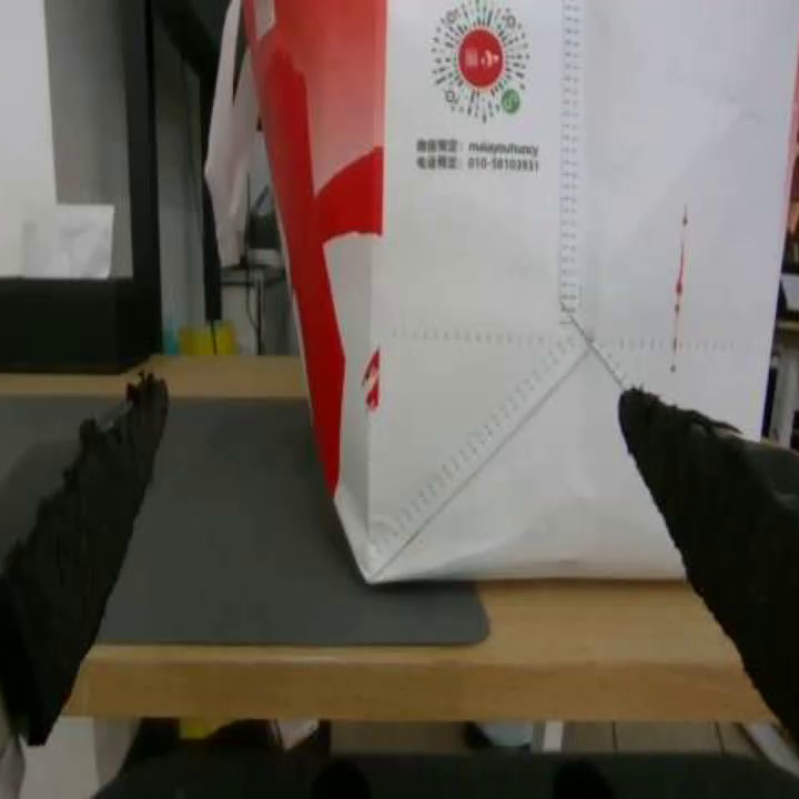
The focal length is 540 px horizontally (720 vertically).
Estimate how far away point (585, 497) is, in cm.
26.6
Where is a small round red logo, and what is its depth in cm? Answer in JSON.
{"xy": [481, 53], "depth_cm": 24.5}
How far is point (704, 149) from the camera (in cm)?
25.1
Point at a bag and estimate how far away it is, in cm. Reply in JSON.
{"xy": [533, 190], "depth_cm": 25.0}
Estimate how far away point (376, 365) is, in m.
0.260
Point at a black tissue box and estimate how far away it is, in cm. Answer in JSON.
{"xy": [30, 323], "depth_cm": 70.4}
